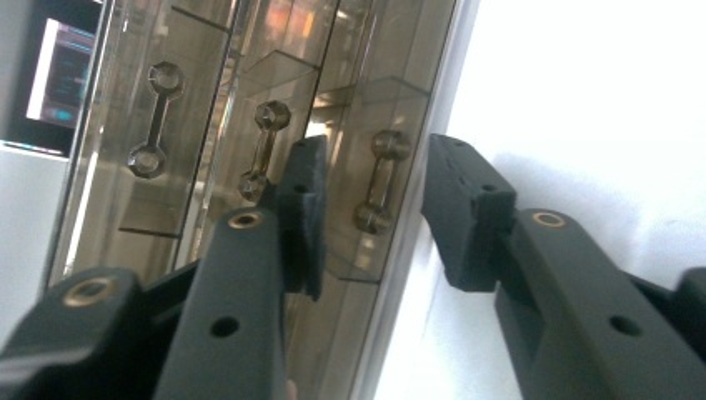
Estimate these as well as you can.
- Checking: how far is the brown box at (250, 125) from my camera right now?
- roughly 12.5 cm
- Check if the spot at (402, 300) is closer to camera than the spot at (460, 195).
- no
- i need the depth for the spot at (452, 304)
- roughly 10.9 cm
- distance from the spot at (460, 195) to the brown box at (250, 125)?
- roughly 7.9 cm
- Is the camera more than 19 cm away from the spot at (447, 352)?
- no
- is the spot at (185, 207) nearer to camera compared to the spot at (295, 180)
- no
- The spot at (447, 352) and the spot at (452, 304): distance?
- roughly 1.4 cm
